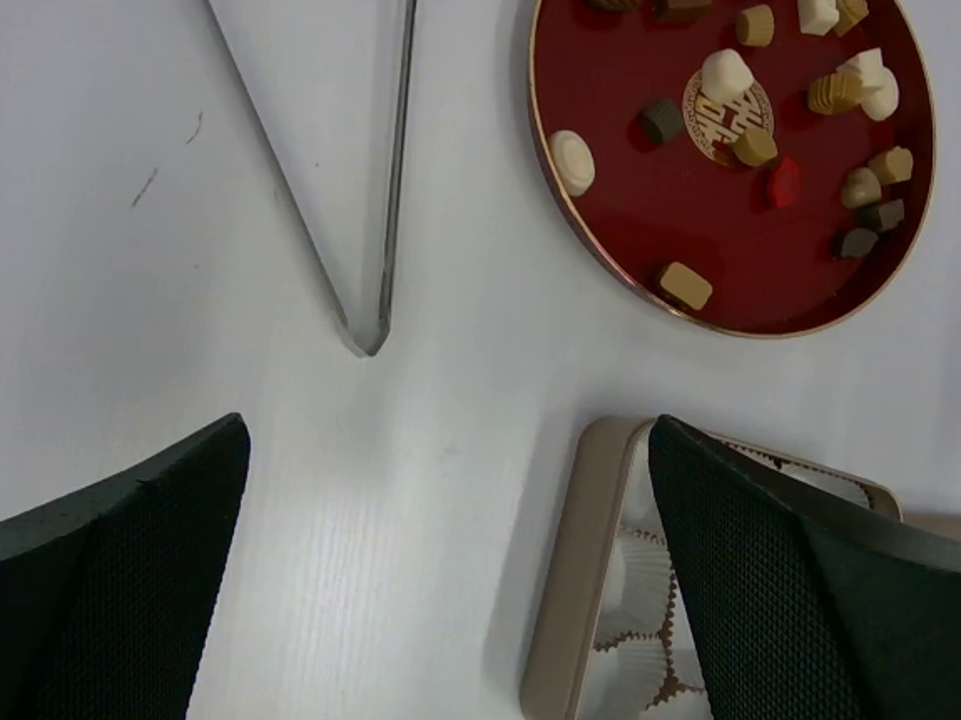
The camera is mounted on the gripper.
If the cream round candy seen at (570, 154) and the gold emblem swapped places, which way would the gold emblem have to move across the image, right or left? left
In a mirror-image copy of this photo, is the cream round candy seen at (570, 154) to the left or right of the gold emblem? right
